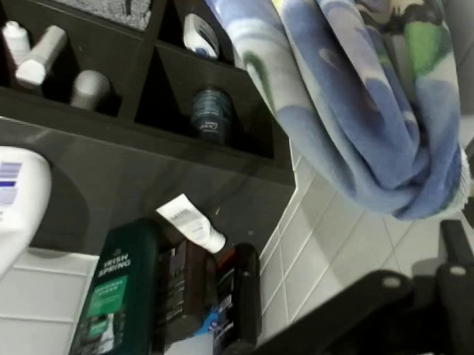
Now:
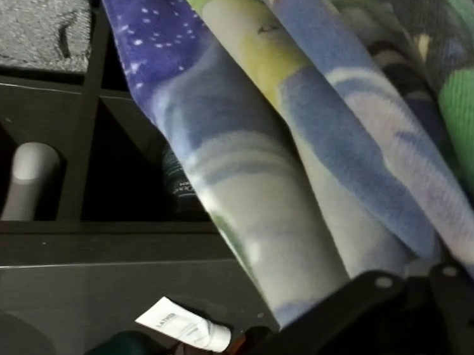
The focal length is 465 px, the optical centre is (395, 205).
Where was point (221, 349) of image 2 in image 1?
[214, 250]
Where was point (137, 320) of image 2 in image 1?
[157, 210]
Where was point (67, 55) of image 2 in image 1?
[129, 13]
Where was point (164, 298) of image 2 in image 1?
[182, 195]
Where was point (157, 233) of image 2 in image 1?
[188, 144]
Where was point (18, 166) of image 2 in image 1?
[81, 83]
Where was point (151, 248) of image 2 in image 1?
[183, 152]
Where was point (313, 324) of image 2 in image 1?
on the gripper
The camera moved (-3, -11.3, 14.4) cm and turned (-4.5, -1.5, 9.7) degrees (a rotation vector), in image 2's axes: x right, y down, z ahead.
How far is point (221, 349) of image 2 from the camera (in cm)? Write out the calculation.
In image 1: (214, 250)
Lens distortion: small
Corrected for the turn = (214, 250) rotated by (4.5, 1.5, -9.7) degrees = (236, 242)
Parallax in y = 242 - 349 = -107 px
Pixels from centre = 242 - 205 = 37 px
Depth = (focal length * move down - pixels from centre * move ahead) / parallax = (465 * (-11.3) - 37 * 14.4) / (-107) = (-5254.5 - 532.8) / (-107) = -5787.3 / (-107) = 54.1 cm
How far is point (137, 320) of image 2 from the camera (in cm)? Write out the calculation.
In image 1: (157, 210)
Lens distortion: small
Corrected for the turn = (157, 210) rotated by (4.5, 1.5, -9.7) degrees = (173, 212)
Parallax in y = 212 - 320 = -108 px
Pixels from centre = 212 - 205 = 7 px
Depth = (focal length * move down - pixels from centre * move ahead) / parallax = (465 * (-11.3) - 7 * 14.4) / (-108) = (-5254.5 - 100.8) / (-108) = -5355.3 / (-108) = 49.6 cm
